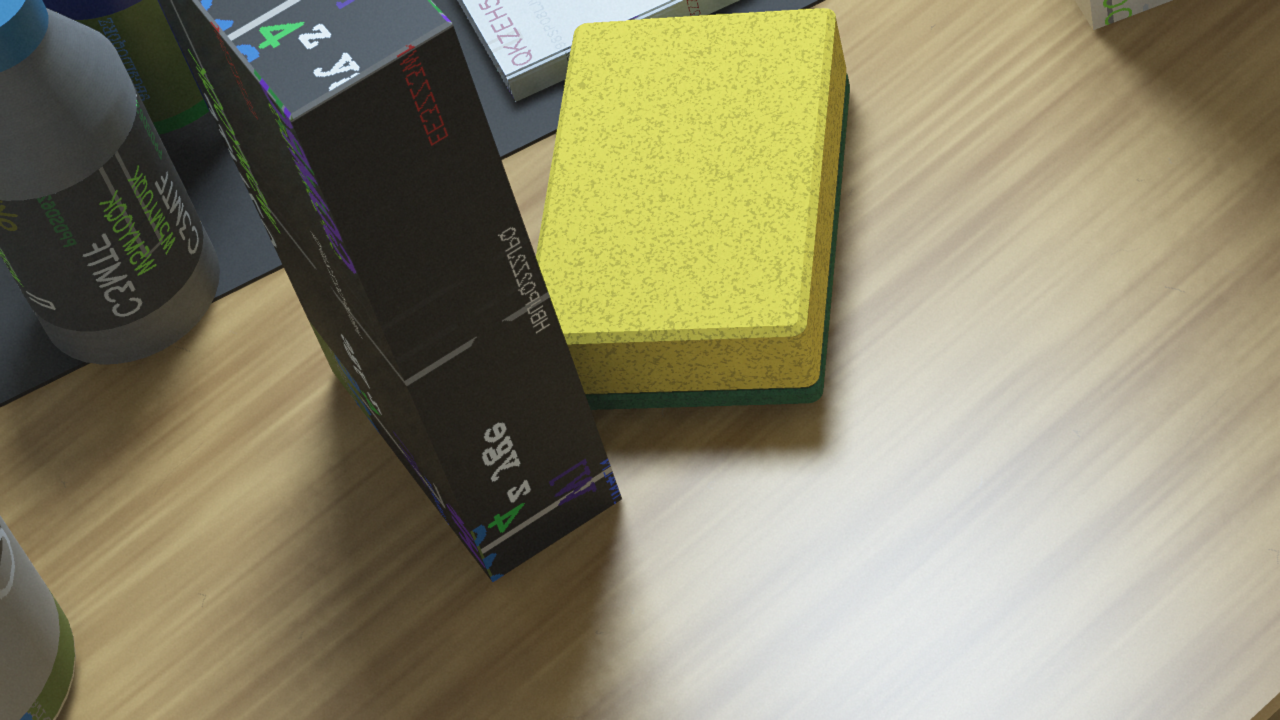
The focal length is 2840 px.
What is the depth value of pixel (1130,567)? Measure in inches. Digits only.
26.8
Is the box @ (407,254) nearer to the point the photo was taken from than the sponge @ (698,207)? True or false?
true
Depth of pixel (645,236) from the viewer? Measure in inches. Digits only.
28.8
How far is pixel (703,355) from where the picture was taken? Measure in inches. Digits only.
28.1
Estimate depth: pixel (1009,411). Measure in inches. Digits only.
28.2
